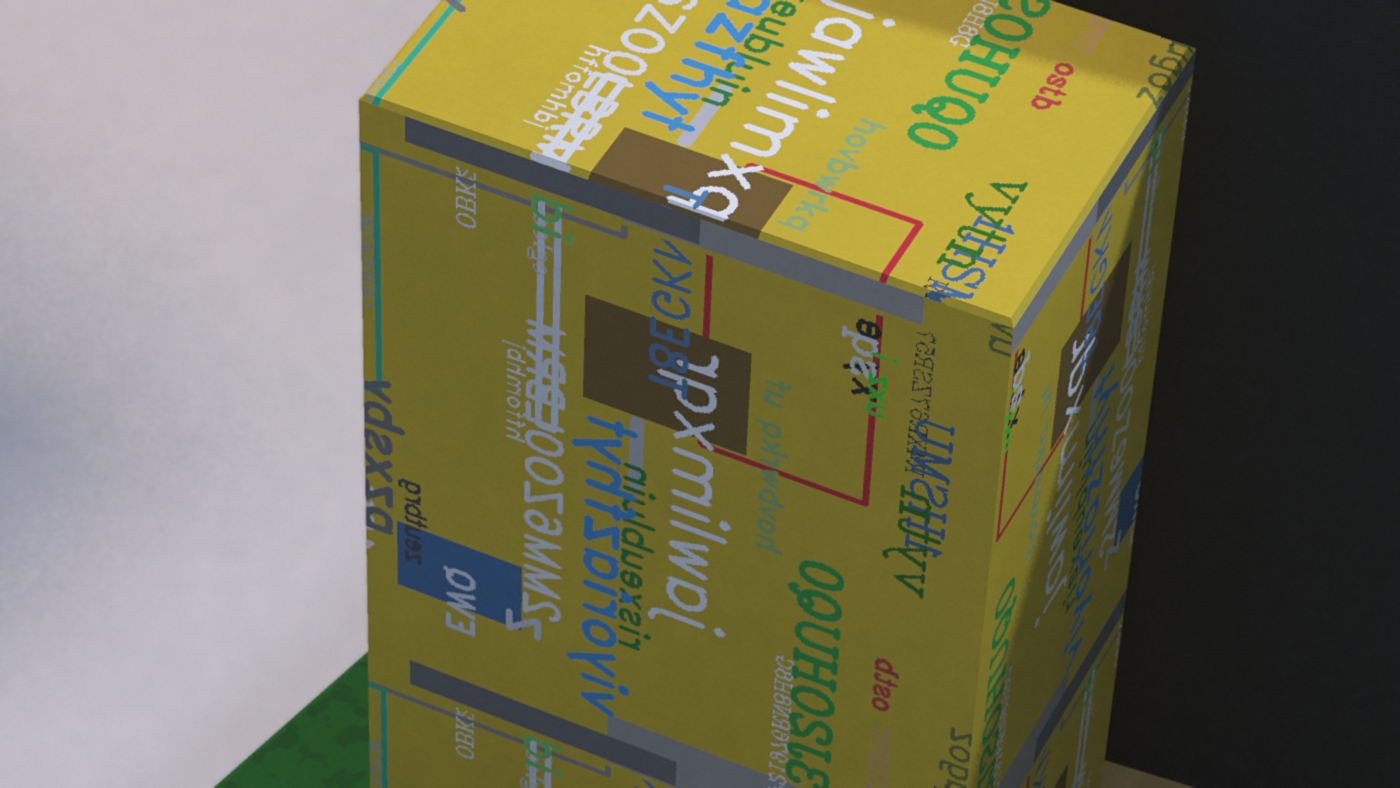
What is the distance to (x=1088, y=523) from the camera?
0.729 meters

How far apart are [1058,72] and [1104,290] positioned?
0.030 meters

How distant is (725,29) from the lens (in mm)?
693

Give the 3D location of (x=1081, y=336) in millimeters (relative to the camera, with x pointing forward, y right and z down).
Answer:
(689, 50, -8)

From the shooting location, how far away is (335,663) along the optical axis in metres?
1.907

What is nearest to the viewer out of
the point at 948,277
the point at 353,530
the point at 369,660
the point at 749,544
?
the point at 948,277

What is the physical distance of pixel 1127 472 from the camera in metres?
0.741

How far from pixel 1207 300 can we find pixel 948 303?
102 millimetres

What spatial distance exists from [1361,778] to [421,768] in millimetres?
147

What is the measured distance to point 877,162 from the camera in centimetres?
67.5

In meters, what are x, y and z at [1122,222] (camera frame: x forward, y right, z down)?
(0.689, 0.056, -0.023)

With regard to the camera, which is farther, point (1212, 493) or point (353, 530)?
point (353, 530)

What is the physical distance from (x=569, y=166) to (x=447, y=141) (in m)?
0.018

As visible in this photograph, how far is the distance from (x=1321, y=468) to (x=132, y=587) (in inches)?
47.51

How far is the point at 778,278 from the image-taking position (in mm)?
668

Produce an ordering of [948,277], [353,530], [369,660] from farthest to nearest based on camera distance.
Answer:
[353,530], [369,660], [948,277]

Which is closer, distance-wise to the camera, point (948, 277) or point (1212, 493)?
point (948, 277)

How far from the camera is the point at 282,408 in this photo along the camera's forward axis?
2001 mm

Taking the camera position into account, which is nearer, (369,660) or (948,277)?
(948,277)

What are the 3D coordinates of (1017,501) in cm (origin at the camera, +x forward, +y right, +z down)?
(68.6, 4.2, 1.4)

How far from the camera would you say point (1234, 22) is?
2.345ft

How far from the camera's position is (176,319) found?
6.676 feet

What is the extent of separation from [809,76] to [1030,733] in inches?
4.29
